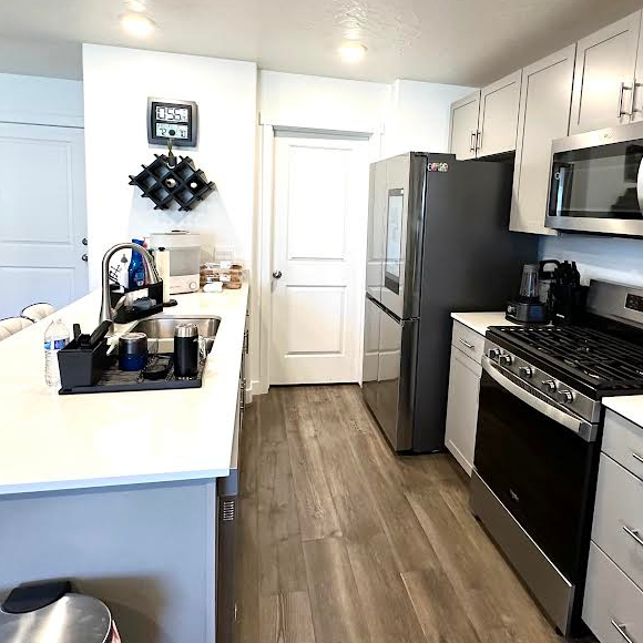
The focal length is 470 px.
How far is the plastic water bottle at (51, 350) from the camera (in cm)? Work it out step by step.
Opposite edges: (62, 319), (48, 386)
Physical span: about 20.4 cm
Apparent span = sqrt((62 - 48)^2 + (386 - 319)^2) = 68 px
Depth = focal length * physical span / apparent span = 470 * 20.4 / 68 = 141.0 cm
